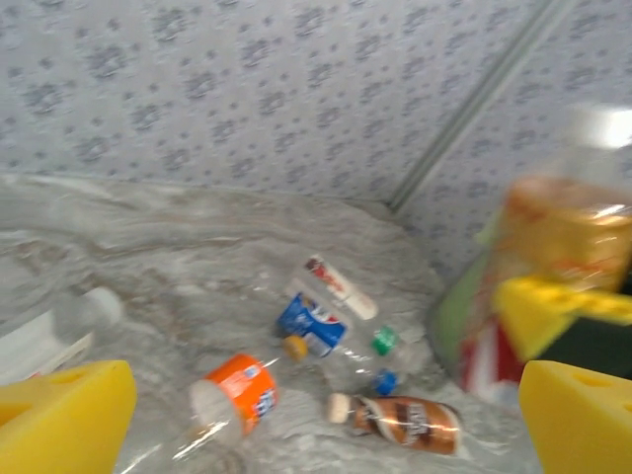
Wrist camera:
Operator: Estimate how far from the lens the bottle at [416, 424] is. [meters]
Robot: 0.447 meters
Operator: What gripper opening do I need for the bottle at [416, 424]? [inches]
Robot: 2.0 inches
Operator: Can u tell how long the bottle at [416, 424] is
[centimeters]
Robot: 16.4 centimeters
